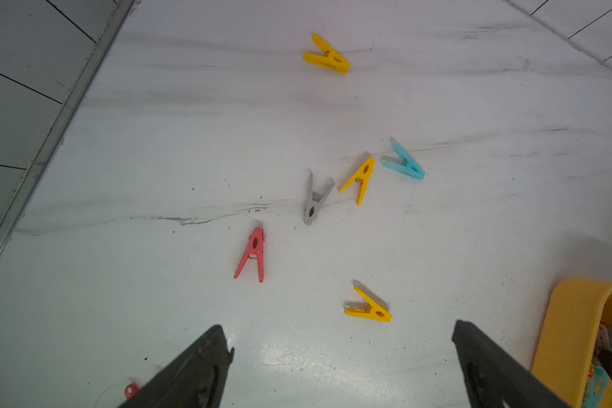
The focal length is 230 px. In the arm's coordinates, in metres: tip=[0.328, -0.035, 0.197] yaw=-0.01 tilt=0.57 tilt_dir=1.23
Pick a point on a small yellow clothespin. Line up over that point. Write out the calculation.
Small yellow clothespin: pixel (362, 176)
Spot straight below the gripper: (299, 256)
Gap right in the image ≈ 0.073 m
Gap up in the image ≈ 0.089 m
Image right, in the arm's axes = (cos(yaw), sin(yaw)) = (cos(-0.01), sin(-0.01)) = (1.000, -0.010)
Image up, in the arm's axes = (-sin(yaw), cos(yaw)) = (0.010, 1.000)
Move = gap right · image right + gap up · image up = 0.073 · (1.000, -0.010) + 0.089 · (0.010, 1.000) = (0.074, 0.088) m
Goal = tip + move = (0.328, -0.035) + (0.074, 0.088) = (0.402, 0.053) m
Distance to move = √(0.074² + 0.088²) = 0.115 m
Lined up to begin with (within 0.02 m)? 0.115 ≥ 0.02, so no
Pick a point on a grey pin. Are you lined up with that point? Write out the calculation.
Grey pin: pixel (315, 199)
Spot straight below the gripper: (299, 256)
Gap right in the image ≈ 0.018 m
Gap up in the image ≈ 0.062 m
Image right, in the arm's axes = (cos(yaw), sin(yaw)) = (cos(-0.01), sin(-0.01)) = (1.000, -0.010)
Image up, in the arm's axes = (-sin(yaw), cos(yaw)) = (0.010, 1.000)
Move = gap right · image right + gap up · image up = 0.018 · (1.000, -0.010) + 0.062 · (0.010, 1.000) = (0.019, 0.062) m
Goal = tip + move = (0.328, -0.035) + (0.019, 0.062) = (0.347, 0.027) m
Distance to move = √(0.019² + 0.062²) = 0.065 m
Lined up (within 0.02 m)? 0.065 ≥ 0.02, so no
